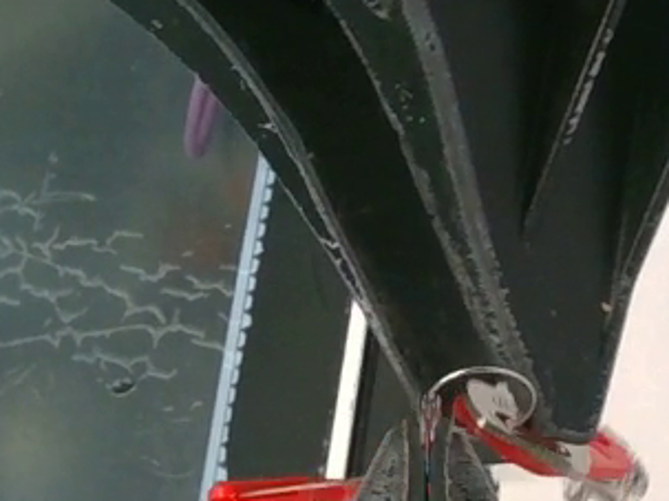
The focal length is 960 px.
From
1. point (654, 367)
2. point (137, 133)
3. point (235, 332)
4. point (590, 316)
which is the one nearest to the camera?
point (590, 316)

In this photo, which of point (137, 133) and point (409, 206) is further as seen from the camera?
point (137, 133)

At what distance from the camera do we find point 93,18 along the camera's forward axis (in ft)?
2.09

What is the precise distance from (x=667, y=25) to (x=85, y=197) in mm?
488

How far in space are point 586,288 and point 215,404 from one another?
1.341ft

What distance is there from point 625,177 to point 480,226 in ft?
0.11

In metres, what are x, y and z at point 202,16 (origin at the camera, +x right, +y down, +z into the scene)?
(-0.021, -0.038, 0.164)

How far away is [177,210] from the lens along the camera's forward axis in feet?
1.91

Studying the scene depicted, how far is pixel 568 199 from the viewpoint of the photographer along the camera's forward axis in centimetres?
15.4

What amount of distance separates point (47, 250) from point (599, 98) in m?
0.49

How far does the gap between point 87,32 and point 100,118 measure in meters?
0.06

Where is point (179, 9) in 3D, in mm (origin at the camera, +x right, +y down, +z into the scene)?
(-25, -40, 167)

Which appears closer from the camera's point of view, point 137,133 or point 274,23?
point 274,23

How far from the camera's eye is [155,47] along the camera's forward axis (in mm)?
619

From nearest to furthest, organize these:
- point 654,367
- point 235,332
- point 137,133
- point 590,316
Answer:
point 590,316, point 654,367, point 235,332, point 137,133

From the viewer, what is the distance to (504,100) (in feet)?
0.49

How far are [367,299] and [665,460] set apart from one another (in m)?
0.36

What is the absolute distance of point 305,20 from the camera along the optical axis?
168mm

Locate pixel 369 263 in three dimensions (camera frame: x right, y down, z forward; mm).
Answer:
(7, 3, 170)

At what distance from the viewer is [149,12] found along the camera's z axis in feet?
0.57

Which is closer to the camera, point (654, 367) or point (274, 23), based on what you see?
point (274, 23)

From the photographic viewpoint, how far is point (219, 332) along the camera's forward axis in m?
0.55

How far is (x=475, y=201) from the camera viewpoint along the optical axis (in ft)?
0.47
